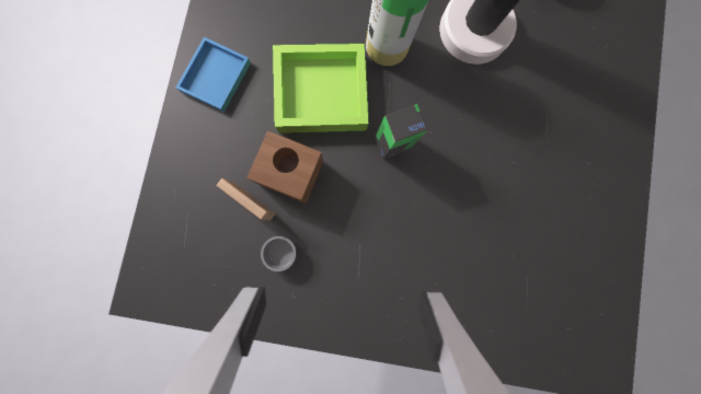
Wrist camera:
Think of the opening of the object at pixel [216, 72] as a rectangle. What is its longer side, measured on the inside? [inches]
2.5 inches.
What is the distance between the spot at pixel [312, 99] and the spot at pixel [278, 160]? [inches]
3.4 inches.
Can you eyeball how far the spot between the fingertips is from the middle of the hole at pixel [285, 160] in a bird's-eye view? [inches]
4.3 inches.
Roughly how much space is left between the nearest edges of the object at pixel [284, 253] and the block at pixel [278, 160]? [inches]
1.7 inches.
